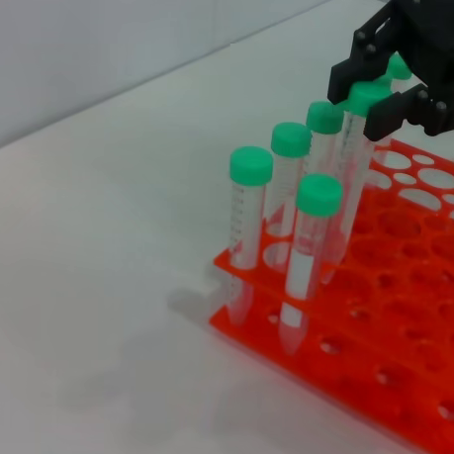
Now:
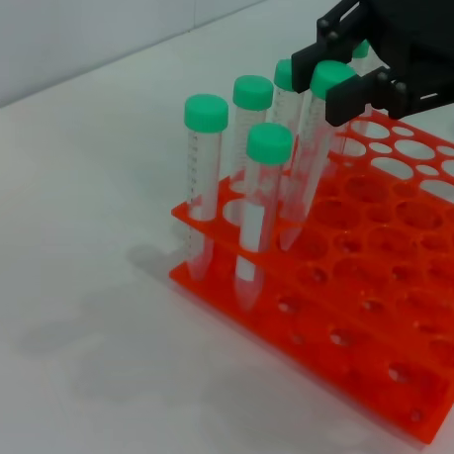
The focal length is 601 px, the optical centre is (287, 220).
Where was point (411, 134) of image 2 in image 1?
[432, 161]
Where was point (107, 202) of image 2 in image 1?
[140, 243]
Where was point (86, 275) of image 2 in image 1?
[125, 321]
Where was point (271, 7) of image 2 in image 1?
[285, 29]
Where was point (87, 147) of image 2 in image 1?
[117, 187]
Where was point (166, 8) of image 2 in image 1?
[184, 38]
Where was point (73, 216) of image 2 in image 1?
[108, 259]
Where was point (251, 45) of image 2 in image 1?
[269, 71]
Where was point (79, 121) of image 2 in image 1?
[107, 159]
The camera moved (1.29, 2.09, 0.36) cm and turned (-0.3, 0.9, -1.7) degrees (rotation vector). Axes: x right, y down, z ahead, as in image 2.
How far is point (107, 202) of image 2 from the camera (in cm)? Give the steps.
Same point in image 1: (140, 243)
Lens distortion: small
Corrected for the turn = (140, 243) rotated by (0.3, -0.9, 1.7) degrees = (129, 235)
Shift in y = 235 - 202 = 33 px
Pixels from centre = 235 - 220 = 15 px
Depth = (focal length · move down - pixels from centre · move ahead) / shift = (601 · 2.09 - 15 · 0.36) / 33 = (1256.09 - 5.4) / 33 = 1250.69 / 33 = 37.9 cm
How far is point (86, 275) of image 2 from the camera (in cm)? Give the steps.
Same point in image 1: (125, 321)
Lens distortion: small
Corrected for the turn = (125, 321) rotated by (0.3, -0.9, 1.7) degrees = (112, 313)
Shift in y = 313 - 275 = 38 px
Pixels from centre = 313 - 220 = 93 px
Depth = (focal length · move down - pixels from centre · move ahead) / shift = (601 · 2.09 - 93 · 0.36) / 38 = (1256.09 - 33.48) / 38 = 1222.61 / 38 = 32.2 cm
